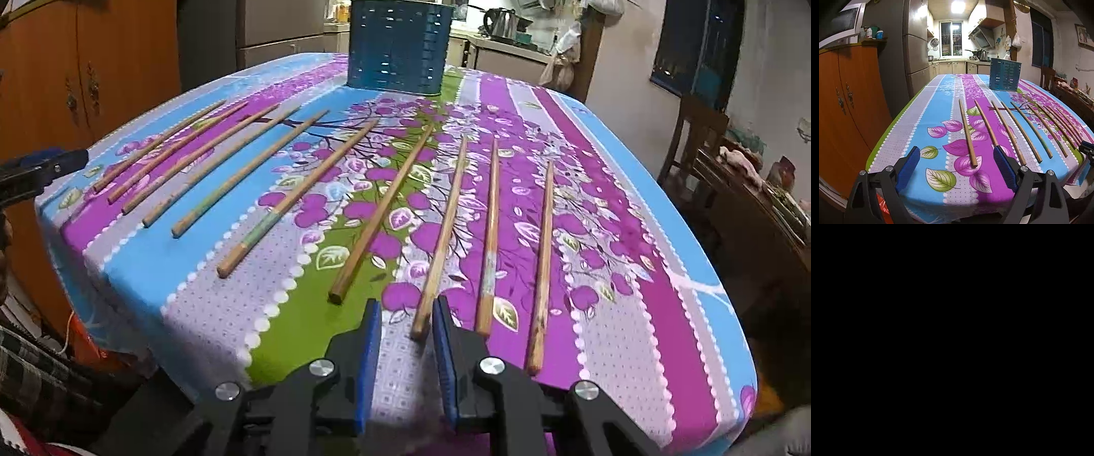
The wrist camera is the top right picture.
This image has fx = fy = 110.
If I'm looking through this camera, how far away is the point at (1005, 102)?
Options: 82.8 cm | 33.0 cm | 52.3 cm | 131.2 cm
33.0 cm

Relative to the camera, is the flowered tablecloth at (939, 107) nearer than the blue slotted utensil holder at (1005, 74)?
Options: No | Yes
Yes

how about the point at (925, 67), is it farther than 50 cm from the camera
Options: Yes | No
Yes

